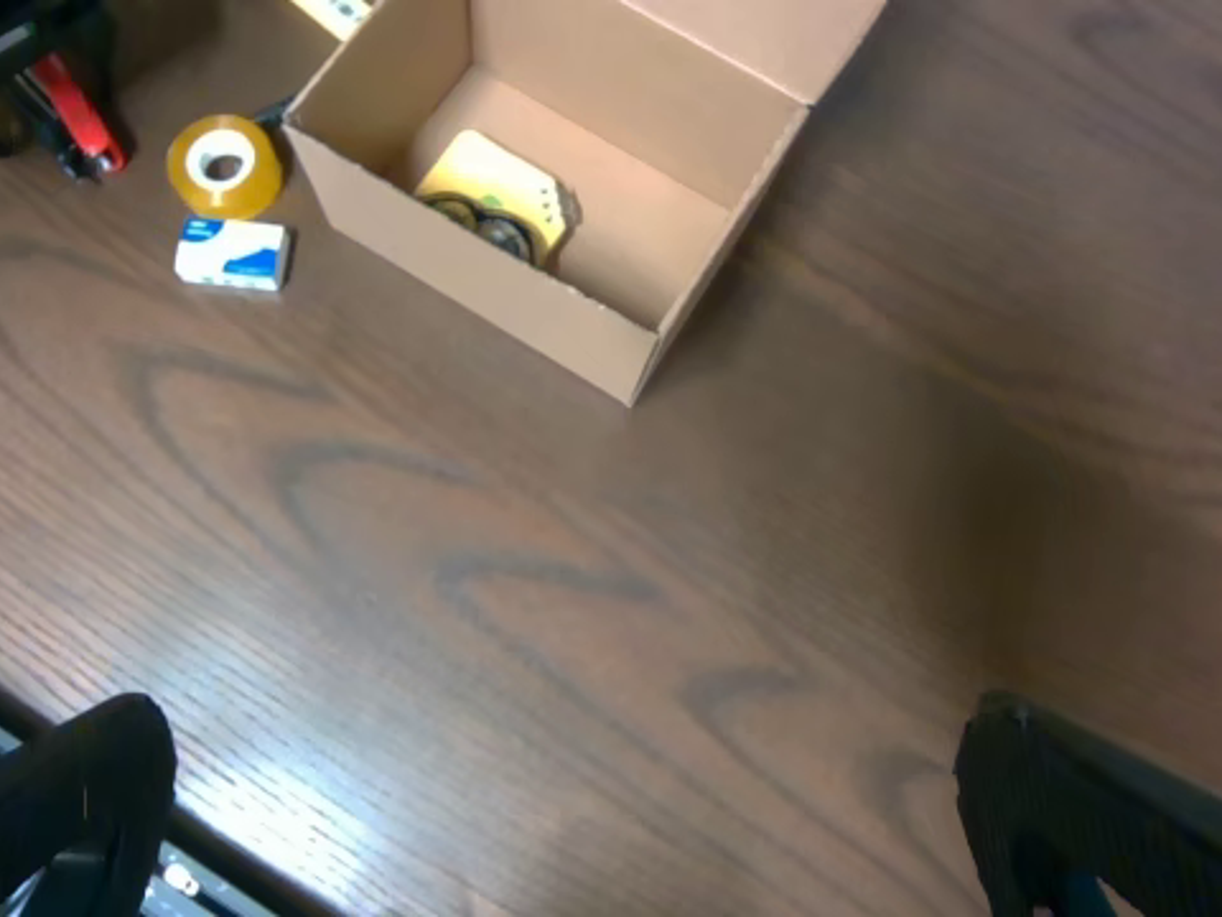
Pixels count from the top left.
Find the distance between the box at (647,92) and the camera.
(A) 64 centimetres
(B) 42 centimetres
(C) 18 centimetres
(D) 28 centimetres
(B)
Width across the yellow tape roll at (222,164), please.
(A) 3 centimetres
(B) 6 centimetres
(B)
